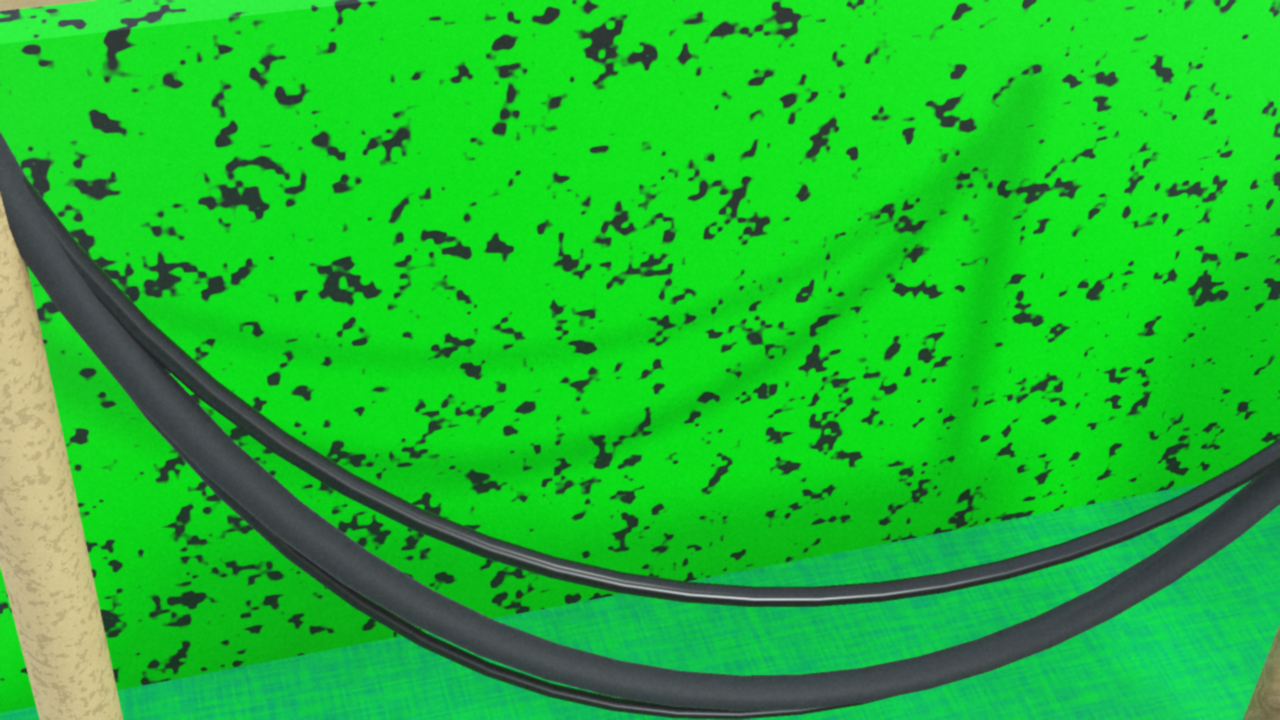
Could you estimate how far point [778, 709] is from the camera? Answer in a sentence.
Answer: The camera sees point [778, 709] at a depth of 66.3 centimetres.
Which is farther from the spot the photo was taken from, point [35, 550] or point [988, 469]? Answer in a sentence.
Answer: Seen from the camera, of point [35, 550] and point [988, 469] the further one is point [988, 469].
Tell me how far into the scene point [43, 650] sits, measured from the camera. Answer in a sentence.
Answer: Point [43, 650] has a depth from the camera of 56.3 centimetres.
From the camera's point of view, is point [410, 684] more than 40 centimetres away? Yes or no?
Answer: yes
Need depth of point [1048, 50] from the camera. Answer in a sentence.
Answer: The camera's distance to point [1048, 50] comes out to 75.7 centimetres.
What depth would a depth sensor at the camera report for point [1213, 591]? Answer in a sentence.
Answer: Relative to the camera, point [1213, 591] sits at a depth of 91.2 centimetres.
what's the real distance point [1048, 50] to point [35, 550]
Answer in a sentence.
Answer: The estimated distance from point [35, 550] to point [1048, 50] is 42.5 centimetres.
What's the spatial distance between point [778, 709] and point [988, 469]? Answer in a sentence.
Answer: The actual distance between point [778, 709] and point [988, 469] is close to 28.2 centimetres.
